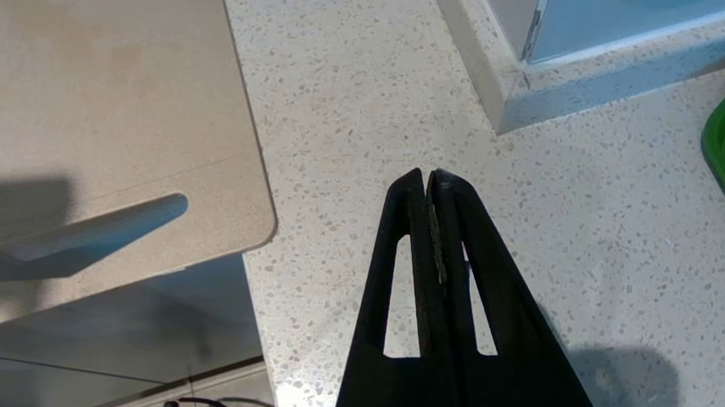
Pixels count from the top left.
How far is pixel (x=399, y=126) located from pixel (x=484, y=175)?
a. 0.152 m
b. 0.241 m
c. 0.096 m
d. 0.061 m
d
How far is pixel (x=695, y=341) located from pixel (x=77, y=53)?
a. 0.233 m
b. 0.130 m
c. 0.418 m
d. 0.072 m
c
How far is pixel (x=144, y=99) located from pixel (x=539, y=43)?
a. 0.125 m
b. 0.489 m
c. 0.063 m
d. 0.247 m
d
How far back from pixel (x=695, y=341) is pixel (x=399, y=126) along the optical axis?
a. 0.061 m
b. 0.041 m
a
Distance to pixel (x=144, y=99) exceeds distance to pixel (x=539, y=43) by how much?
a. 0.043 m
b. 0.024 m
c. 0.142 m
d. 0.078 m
d
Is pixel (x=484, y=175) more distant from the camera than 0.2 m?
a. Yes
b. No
a
